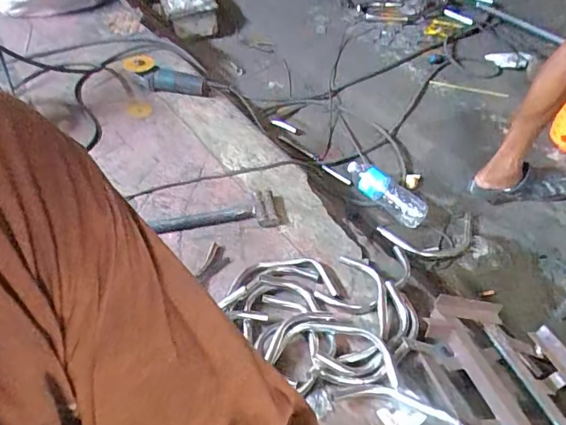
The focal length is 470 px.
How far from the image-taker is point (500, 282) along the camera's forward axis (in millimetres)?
1192

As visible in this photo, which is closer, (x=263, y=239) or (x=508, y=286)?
(x=263, y=239)

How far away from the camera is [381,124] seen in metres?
1.607

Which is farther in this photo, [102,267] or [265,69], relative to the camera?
[265,69]

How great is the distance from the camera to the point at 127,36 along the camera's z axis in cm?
172.8

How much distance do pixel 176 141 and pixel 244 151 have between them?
0.199 meters

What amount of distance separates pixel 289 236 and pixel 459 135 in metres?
0.780

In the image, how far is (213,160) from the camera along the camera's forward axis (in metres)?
1.222

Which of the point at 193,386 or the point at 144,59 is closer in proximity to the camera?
the point at 193,386

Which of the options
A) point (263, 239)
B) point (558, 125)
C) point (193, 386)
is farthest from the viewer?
point (558, 125)

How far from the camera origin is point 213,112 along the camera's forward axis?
1372mm

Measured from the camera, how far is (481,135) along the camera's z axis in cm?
147.6

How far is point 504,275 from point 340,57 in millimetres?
1069

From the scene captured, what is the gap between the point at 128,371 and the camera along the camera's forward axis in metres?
0.219

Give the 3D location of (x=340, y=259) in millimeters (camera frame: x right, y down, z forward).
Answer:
(120, 98, 969)

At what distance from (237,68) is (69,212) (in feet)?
5.538

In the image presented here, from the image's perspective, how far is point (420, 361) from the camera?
79.1 centimetres

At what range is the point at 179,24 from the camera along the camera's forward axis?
6.214 ft

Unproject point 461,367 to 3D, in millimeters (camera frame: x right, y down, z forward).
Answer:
(300, 260, 783)

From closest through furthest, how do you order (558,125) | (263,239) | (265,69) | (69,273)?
1. (69,273)
2. (263,239)
3. (558,125)
4. (265,69)

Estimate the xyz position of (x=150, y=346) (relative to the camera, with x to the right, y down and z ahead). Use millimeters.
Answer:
(-64, 65, 226)

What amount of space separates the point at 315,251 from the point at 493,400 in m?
0.438

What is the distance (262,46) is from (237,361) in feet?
5.853
